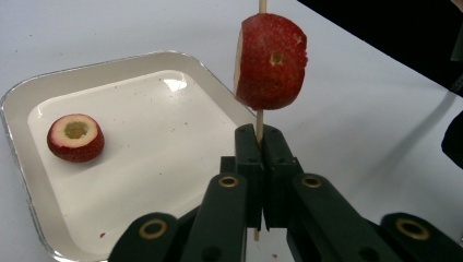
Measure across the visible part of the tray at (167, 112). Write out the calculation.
True size ~ 15.1 cm
Edge pixels: (24, 183), (250, 112)
Size in pixels = sqrt((250 - 24)**2 + (183 - 112)**2) = 237 px
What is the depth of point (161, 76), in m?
0.23
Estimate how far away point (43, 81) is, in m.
0.17
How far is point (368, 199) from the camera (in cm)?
18.7
